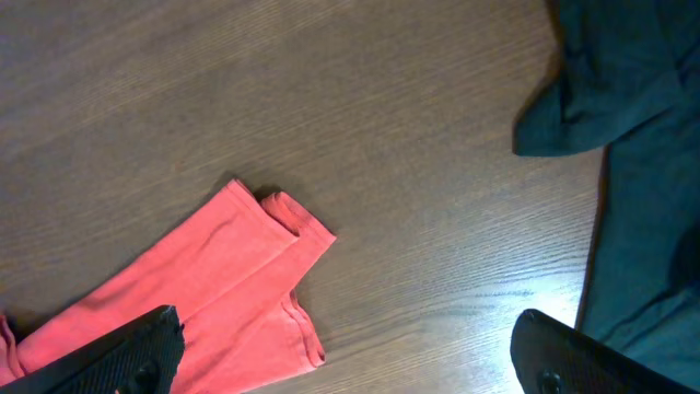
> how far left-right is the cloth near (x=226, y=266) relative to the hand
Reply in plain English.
To be in line with the cloth near (x=226, y=266), the fingertips should slide 106 millimeters left.
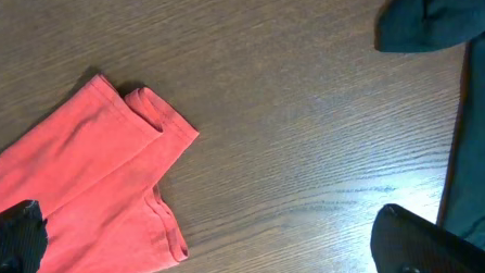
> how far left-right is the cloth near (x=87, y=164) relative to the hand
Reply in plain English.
To be in line with the cloth near (x=87, y=164), the fingertips should slide 108 millimeters left.
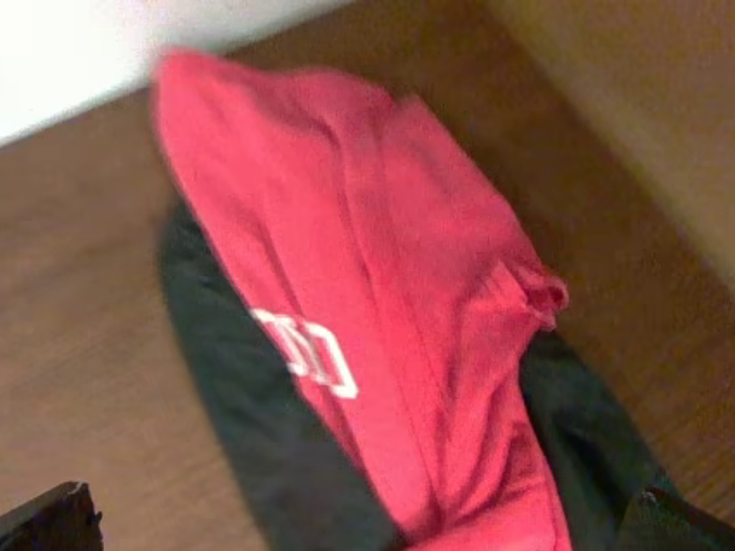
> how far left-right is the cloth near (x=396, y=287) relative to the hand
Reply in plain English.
To be in line with the cloth near (x=396, y=287), the fingertips should slide 18 millimeters right.
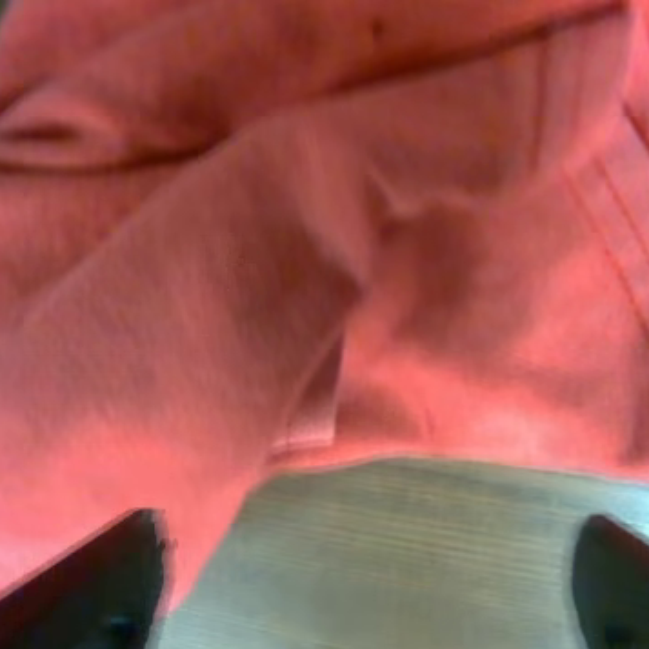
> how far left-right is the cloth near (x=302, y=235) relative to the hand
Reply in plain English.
To be in line with the cloth, the fingertips should slide 14 millimeters left.
